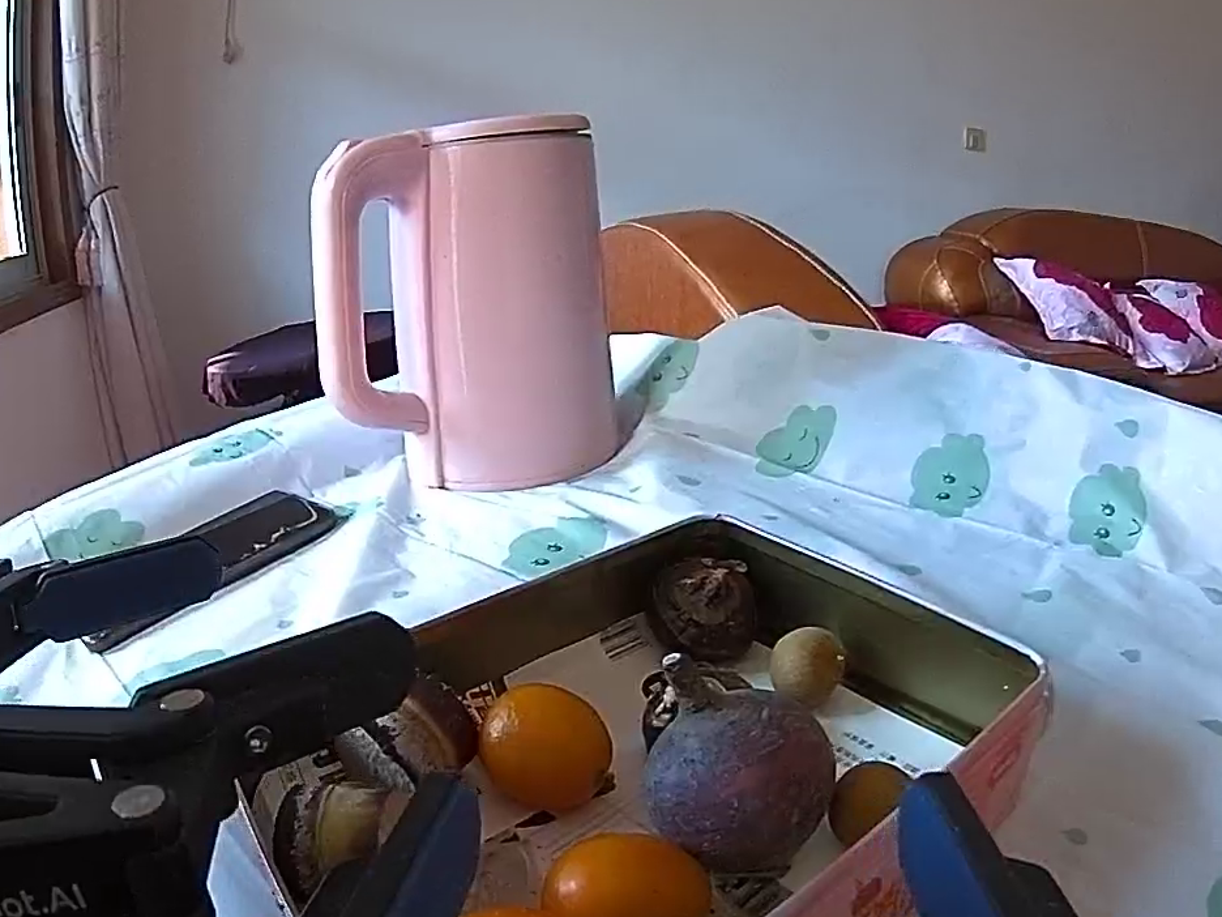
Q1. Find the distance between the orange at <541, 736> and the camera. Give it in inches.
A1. 8.6 inches

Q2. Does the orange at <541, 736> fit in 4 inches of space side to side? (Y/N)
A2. Y

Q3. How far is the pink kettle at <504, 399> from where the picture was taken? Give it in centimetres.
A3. 44.1 centimetres

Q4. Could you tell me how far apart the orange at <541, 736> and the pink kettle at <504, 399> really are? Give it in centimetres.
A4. 27.3 centimetres

